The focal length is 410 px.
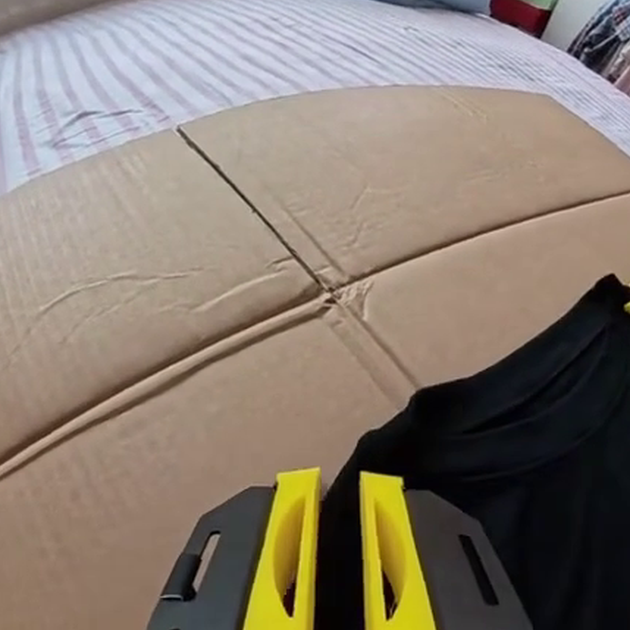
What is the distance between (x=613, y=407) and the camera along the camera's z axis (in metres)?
0.291

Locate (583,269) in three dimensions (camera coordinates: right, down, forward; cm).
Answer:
(29.7, -7.3, 42.3)

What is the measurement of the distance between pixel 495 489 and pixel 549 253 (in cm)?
30.2

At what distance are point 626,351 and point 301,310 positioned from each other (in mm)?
306

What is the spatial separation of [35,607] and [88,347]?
0.179 m

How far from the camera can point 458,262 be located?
38.4 cm

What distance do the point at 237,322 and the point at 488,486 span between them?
21.0 centimetres

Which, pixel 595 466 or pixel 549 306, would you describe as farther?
pixel 549 306

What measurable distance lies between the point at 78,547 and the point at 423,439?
22.8 centimetres

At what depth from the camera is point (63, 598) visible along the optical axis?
0.170 m

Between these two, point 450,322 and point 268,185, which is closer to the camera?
point 450,322

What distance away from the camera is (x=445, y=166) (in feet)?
1.624

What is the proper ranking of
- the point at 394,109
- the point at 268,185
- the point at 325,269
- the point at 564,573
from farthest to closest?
the point at 394,109
the point at 268,185
the point at 325,269
the point at 564,573

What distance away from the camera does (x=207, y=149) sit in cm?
45.4

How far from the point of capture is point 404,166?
18.76 inches

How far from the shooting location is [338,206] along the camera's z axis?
1.342 ft

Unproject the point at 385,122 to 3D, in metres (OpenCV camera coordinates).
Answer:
(0.088, -0.263, 0.545)

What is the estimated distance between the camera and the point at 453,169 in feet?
1.622

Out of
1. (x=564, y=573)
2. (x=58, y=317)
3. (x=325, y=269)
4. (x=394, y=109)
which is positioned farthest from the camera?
(x=394, y=109)

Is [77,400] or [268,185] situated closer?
[77,400]

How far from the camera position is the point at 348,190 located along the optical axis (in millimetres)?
428

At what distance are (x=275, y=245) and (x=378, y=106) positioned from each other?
0.348 metres

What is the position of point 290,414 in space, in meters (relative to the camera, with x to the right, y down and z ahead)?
(-0.016, 0.063, 0.262)
